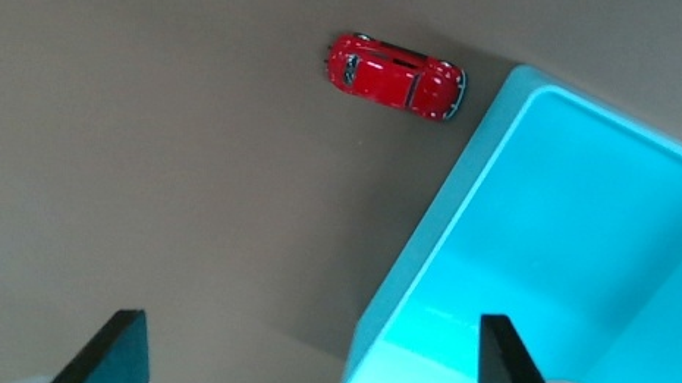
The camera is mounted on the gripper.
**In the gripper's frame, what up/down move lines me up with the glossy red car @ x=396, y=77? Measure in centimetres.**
Move 6.3 cm up.

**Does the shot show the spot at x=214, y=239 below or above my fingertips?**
The spot at x=214, y=239 appears above the fingertips in the shot.

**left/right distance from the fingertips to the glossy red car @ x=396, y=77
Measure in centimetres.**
Just about 4.0 cm right.

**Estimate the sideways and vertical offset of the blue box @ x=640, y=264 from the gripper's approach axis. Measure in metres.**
Shift 0.243 m right and 0.090 m down.

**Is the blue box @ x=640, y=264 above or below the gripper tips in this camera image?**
The blue box @ x=640, y=264 appears above the gripper tips in the camera image.

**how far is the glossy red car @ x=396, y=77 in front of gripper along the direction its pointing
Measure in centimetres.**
Looks like 22.5 cm.

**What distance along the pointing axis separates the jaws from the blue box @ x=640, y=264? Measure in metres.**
0.280 m.

